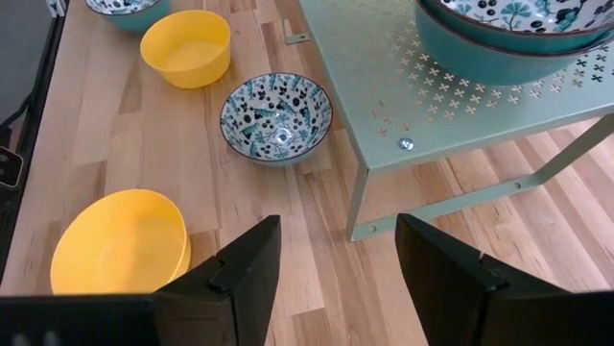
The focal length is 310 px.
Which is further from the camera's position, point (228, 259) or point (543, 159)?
point (543, 159)

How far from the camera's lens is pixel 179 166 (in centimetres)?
37.2

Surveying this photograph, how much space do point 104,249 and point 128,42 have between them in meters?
0.334

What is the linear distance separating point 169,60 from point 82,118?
0.139m

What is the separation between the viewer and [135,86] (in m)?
0.436

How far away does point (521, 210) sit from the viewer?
1.088 ft

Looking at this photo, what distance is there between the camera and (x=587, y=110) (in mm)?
207

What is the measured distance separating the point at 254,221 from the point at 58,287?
0.587 ft

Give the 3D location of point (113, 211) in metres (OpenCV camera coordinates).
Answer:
(-0.202, 0.039, 0.314)

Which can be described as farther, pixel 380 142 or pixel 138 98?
pixel 138 98

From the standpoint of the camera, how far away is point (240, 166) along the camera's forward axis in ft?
1.211

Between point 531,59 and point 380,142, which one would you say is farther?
point 380,142

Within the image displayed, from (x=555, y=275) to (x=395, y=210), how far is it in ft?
0.533

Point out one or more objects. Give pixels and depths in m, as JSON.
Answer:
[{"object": "stand", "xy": [403, 87], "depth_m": 0.220}]

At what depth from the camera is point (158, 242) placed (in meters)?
0.324

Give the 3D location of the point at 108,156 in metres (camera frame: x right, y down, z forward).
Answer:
(-0.252, -0.022, 0.383)

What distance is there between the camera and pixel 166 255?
318 millimetres

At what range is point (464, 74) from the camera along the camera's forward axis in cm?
18.7
